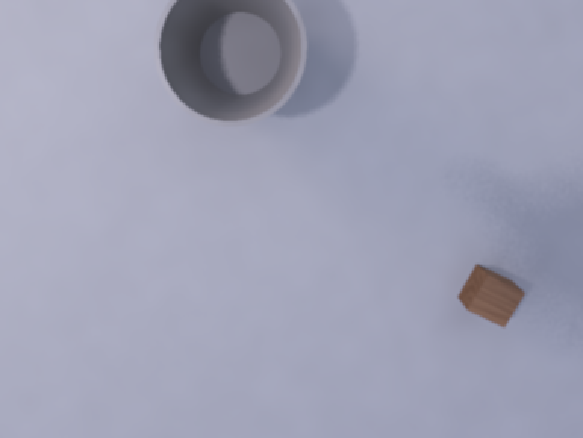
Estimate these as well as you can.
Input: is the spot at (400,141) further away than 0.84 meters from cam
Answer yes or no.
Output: no
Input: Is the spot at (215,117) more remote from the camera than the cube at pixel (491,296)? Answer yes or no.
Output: no
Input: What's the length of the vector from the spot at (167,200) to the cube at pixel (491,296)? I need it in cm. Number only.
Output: 22.7
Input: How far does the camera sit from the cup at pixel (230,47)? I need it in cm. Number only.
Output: 43.2
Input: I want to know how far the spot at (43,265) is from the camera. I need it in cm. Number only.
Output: 46.9
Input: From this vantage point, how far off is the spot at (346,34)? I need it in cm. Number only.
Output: 43.5
